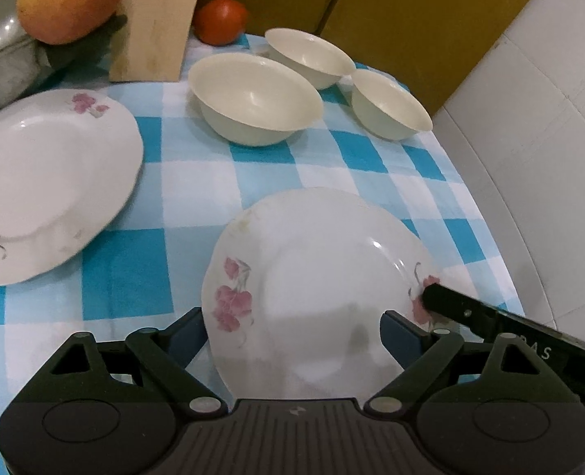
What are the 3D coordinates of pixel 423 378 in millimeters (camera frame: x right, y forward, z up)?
(35, 70, -37)

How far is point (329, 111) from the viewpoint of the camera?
1.075ft

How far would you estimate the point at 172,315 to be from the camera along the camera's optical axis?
0.520ft

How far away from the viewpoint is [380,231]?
0.649 ft

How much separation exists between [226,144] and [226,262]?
0.415 ft

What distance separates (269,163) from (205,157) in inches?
2.09

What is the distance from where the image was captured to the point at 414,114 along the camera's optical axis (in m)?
0.352

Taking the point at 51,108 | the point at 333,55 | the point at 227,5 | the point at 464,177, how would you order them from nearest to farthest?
the point at 51,108, the point at 227,5, the point at 333,55, the point at 464,177

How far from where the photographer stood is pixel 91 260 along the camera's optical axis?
0.503 feet

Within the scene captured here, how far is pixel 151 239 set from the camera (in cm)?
17.6

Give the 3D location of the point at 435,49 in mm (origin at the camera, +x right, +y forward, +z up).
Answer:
(267, 453, 357)

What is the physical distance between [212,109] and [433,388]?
20.6 centimetres

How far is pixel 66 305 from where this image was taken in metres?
0.134

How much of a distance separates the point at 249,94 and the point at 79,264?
0.206m

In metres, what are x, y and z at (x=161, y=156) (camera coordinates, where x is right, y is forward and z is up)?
(-0.098, 0.210, 0.061)

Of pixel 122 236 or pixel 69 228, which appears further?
pixel 122 236

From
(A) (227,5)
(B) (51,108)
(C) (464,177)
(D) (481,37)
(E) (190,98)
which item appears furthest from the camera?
(C) (464,177)

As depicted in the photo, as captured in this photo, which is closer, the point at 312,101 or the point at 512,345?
the point at 512,345

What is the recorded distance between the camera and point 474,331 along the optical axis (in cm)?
15.1

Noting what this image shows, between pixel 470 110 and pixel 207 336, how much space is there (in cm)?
67.9

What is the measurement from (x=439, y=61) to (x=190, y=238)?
577 millimetres

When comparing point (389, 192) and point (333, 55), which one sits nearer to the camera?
point (389, 192)

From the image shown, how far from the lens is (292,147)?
0.268 metres
